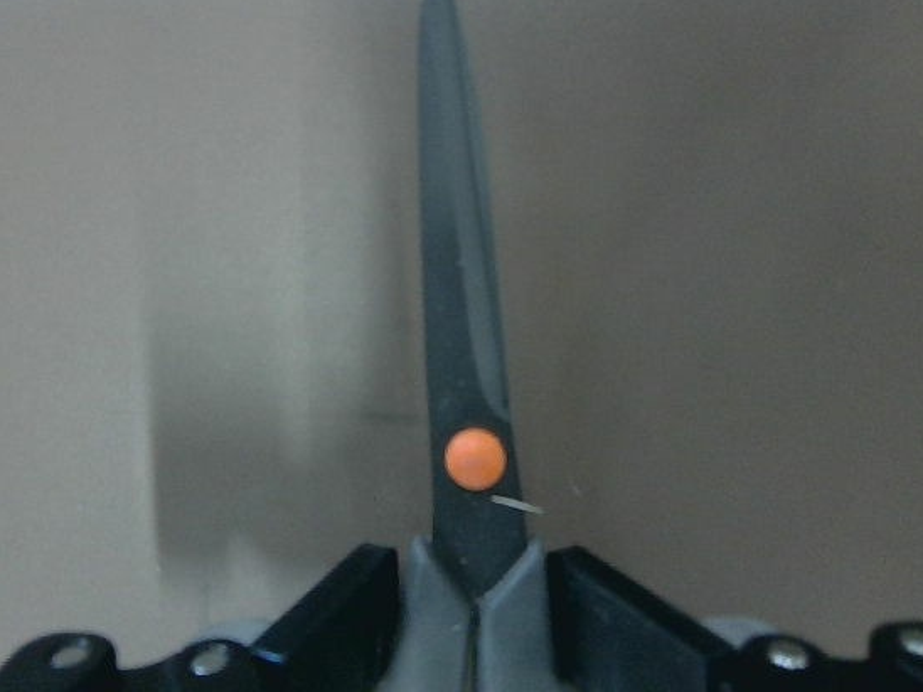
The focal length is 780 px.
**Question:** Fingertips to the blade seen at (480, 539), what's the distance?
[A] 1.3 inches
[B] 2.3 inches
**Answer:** [A]

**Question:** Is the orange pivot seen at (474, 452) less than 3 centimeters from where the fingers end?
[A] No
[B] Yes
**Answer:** [A]

